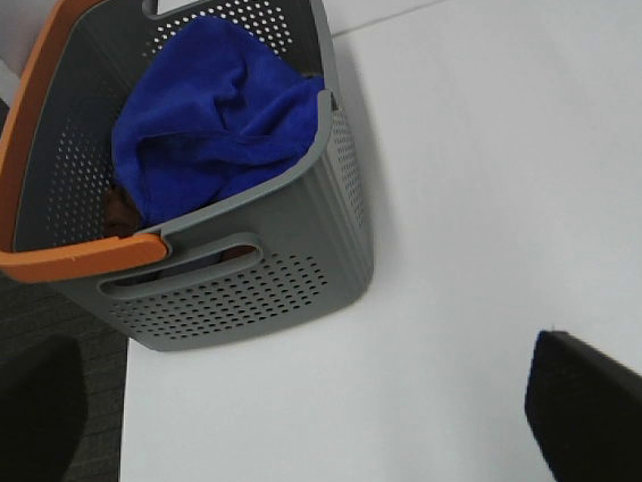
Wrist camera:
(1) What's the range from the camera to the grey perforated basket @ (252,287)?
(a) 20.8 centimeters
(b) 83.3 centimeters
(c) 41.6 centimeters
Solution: (c)
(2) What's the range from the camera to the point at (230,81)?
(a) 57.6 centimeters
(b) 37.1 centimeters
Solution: (a)
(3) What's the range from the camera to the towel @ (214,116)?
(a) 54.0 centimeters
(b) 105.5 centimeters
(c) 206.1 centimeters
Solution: (a)
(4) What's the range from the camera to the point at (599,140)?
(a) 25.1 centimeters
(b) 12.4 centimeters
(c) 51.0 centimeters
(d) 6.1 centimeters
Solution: (c)
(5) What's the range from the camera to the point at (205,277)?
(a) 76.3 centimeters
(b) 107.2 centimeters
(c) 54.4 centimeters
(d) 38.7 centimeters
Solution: (d)
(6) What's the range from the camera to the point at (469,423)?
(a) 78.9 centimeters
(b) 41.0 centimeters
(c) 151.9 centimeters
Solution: (b)
